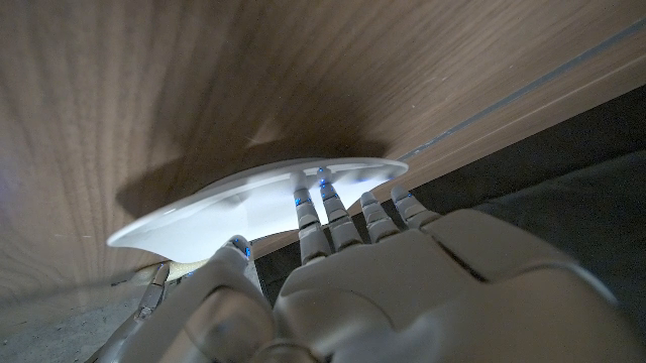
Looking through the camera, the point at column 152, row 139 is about 0.102 meters away.
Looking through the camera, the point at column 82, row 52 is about 0.061 meters away.
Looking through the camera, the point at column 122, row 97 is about 0.078 meters away.
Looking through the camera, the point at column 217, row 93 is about 0.089 meters away.
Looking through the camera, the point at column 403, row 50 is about 0.097 meters away.
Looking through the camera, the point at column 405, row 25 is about 0.085 meters away.
